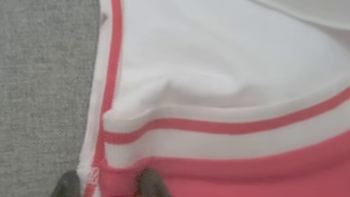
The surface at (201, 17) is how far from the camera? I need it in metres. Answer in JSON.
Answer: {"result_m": 0.120}
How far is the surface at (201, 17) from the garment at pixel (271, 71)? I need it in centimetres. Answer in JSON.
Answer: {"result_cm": 3.1}
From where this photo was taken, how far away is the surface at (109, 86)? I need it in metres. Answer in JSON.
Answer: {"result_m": 0.104}
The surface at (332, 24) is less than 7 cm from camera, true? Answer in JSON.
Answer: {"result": false}
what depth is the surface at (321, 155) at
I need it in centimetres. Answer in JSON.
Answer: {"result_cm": 11.1}
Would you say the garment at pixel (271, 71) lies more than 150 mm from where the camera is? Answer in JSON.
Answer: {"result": false}
